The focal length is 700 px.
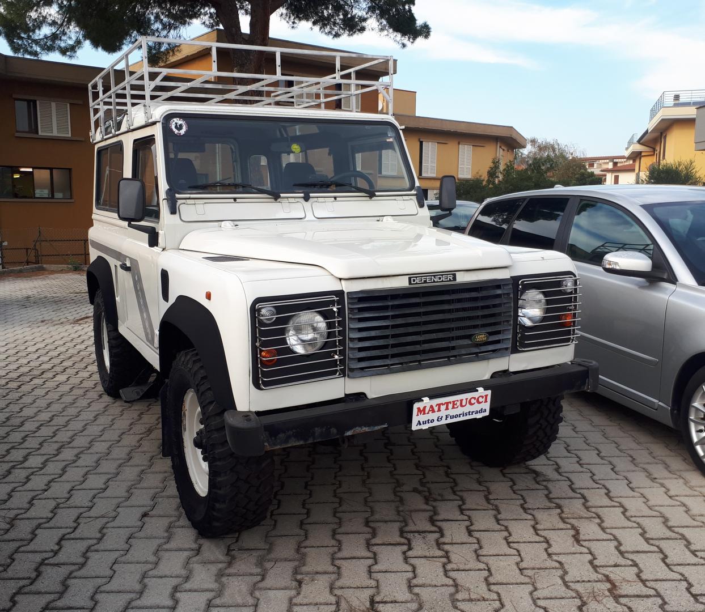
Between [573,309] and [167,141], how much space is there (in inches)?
104

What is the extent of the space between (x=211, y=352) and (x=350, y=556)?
4.06 ft

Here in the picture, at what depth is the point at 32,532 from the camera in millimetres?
3699

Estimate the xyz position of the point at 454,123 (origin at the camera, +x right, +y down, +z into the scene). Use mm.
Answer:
(5054, -9078, 34719)

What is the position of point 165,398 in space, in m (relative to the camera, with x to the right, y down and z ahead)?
(-1.03, 0.50, 3.82)

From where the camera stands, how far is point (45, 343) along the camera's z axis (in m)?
8.85

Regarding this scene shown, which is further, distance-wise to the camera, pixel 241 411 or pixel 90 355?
pixel 90 355

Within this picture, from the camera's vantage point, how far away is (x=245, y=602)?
3.05 m

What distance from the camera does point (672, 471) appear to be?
4371 millimetres

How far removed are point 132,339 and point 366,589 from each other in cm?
279

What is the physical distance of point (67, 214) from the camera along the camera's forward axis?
23.0 m

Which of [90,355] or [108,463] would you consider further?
[90,355]

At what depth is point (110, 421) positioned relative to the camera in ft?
18.3

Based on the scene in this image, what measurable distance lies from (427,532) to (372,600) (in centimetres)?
70

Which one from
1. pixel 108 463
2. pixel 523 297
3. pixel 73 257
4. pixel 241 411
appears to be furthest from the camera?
pixel 73 257

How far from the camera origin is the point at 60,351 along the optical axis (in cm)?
834

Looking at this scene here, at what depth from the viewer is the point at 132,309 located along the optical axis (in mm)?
5039

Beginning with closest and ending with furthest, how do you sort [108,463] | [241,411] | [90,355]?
[241,411] → [108,463] → [90,355]

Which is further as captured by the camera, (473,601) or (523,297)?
(523,297)

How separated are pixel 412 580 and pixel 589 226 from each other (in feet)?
11.0

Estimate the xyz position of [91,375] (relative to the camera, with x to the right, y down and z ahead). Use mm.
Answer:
(-2652, 711, 7074)

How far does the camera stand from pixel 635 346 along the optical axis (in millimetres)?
4719

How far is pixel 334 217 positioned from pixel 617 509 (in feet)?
8.06
